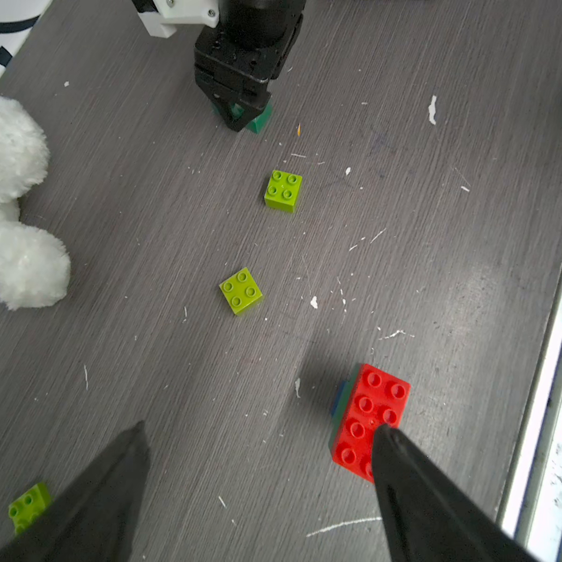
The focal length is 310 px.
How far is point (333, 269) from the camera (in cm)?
31.2
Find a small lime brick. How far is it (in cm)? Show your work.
Pixel: (240, 289)
Edge pixels: (231, 276), (250, 306)
Size in pixels = sqrt((250 - 231)^2 + (306 - 276)^2) = 36 px
Actual size ≈ 3.3 cm
Distance = focal length * actual size / size in pixels = 310 * 3.3 / 36 = 28.4 cm
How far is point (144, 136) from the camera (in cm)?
38.6
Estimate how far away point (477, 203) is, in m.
0.310
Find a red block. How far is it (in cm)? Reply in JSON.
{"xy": [378, 399], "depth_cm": 20.8}
